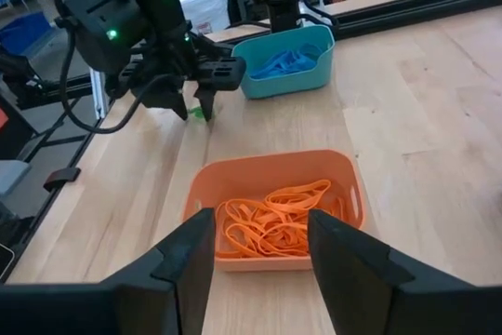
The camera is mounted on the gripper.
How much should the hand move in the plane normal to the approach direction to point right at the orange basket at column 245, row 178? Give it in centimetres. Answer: 0.1 cm left, 6.4 cm down.
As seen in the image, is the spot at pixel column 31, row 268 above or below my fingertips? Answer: Below.
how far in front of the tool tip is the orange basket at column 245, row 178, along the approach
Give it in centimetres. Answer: Approximately 19.8 cm.
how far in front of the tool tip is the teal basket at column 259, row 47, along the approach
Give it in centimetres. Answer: Approximately 44.2 cm.
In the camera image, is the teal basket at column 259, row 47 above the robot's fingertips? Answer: Yep.
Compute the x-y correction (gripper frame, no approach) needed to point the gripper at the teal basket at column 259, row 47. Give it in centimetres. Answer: 2.7 cm right, 6.8 cm up.
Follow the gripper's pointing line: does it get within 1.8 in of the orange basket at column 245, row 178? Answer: nope
